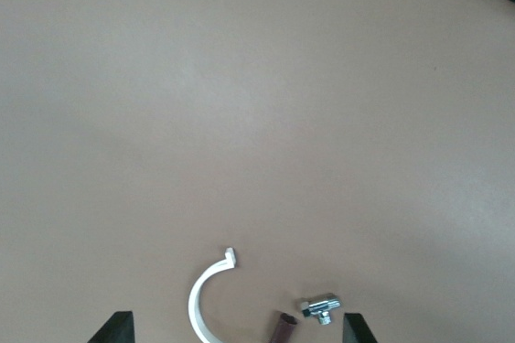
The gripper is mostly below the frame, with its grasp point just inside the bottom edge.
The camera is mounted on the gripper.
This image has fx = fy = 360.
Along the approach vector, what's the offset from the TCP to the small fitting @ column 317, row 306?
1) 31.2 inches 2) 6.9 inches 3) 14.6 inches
3
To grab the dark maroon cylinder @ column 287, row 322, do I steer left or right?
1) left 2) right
2
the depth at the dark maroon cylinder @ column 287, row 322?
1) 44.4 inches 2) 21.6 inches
2
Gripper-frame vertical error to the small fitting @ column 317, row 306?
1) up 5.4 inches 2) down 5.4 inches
2
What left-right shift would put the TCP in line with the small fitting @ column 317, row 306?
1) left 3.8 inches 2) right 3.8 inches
2
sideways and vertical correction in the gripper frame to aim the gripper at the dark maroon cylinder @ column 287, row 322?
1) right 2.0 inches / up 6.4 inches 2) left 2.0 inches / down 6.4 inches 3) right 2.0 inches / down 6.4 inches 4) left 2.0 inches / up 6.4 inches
3
